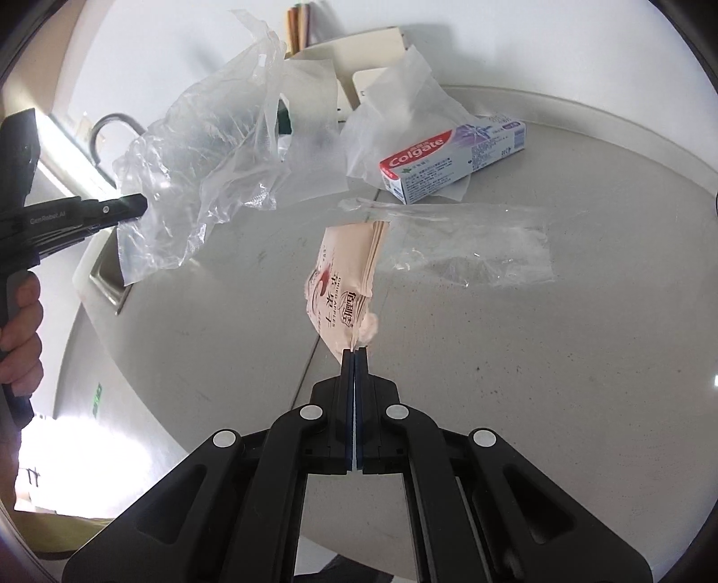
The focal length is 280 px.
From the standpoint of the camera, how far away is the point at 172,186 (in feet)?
0.59

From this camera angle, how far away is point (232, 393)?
258mm

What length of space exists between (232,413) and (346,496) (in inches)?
5.68

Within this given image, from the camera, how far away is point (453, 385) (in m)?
0.20

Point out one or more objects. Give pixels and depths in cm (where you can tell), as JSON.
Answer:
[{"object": "pink dried-apple snack pouch", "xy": [343, 289], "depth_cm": 12.8}, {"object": "Colgate box", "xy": [453, 157], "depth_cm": 26.5}, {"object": "flat clear wrapper", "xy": [467, 247]}]

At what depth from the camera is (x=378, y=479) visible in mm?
184

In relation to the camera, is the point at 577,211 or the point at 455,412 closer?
the point at 455,412

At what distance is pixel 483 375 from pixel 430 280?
99mm

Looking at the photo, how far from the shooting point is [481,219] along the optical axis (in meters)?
0.26

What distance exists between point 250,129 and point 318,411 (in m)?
0.20

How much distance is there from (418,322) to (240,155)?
0.651ft

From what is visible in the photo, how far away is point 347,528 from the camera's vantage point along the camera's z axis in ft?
0.55

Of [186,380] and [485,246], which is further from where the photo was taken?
[186,380]

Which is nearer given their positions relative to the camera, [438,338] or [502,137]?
[438,338]

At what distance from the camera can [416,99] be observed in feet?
0.98

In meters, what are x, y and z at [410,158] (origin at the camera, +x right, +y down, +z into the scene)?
(0.057, -0.148, 0.274)

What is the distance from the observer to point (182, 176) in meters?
0.18

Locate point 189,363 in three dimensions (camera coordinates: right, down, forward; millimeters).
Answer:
(-216, 89, 298)
